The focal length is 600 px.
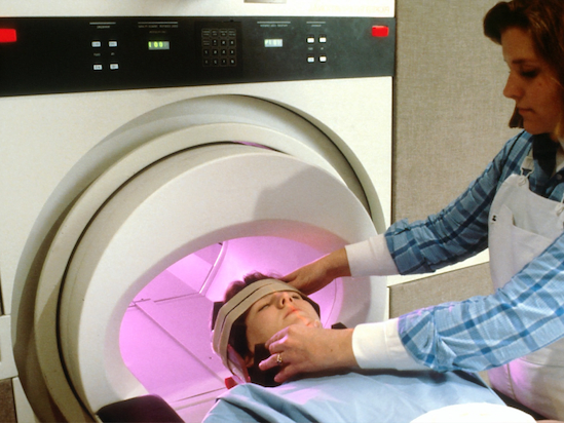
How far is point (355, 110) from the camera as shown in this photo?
1195 millimetres

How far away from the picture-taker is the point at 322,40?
113 cm

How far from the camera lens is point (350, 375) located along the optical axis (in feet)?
3.37

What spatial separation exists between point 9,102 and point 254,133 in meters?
0.40

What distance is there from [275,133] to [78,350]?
503 millimetres

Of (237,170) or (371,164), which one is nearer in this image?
(237,170)

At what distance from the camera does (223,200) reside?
1.03 metres

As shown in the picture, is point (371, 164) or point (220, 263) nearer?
point (371, 164)

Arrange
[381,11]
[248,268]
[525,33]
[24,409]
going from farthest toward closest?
1. [248,268]
2. [381,11]
3. [24,409]
4. [525,33]

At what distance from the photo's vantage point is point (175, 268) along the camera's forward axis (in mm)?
1735

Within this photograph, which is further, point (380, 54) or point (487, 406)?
point (380, 54)

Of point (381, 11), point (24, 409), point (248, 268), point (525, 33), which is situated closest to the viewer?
point (525, 33)

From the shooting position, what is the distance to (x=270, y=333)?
3.88ft

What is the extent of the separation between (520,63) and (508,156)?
26cm

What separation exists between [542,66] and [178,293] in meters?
1.18

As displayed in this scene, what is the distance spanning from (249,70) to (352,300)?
0.54 meters

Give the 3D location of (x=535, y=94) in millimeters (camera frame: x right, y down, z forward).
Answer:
(370, -170, 866)

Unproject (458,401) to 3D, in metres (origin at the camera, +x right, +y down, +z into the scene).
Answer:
(0.29, 0.31, 0.97)

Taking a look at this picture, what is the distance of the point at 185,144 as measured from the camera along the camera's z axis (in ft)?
3.42

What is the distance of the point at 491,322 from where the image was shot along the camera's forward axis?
873mm

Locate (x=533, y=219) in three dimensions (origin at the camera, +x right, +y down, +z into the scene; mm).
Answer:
(404, 12, 954)

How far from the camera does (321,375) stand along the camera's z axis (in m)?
1.05

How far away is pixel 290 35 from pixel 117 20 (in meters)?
0.31
